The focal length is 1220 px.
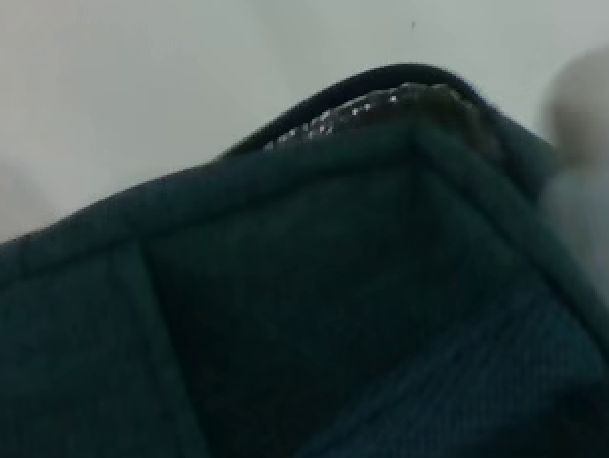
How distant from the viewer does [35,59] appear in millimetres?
426

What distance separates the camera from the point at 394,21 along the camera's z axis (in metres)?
0.618

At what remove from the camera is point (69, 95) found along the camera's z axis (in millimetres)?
428

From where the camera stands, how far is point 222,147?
1.557ft

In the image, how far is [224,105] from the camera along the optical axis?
1.601 feet

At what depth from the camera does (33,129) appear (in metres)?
0.410

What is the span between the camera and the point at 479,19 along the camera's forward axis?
2.242 ft
